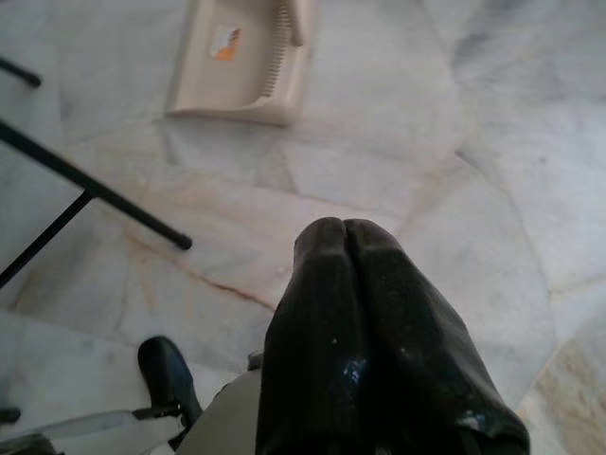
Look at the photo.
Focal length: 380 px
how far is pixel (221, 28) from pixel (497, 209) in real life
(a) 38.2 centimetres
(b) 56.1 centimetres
(b)
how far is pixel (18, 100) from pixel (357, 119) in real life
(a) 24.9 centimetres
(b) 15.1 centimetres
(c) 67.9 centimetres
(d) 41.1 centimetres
(c)
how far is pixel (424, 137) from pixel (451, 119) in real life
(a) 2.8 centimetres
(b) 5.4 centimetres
(b)
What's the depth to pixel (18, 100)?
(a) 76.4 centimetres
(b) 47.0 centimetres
(a)
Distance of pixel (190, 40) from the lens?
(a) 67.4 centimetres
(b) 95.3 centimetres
(a)
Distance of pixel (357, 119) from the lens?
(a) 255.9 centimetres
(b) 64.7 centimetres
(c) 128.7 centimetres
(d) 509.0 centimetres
(b)
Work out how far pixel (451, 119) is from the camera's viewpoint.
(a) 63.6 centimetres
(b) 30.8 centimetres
(a)
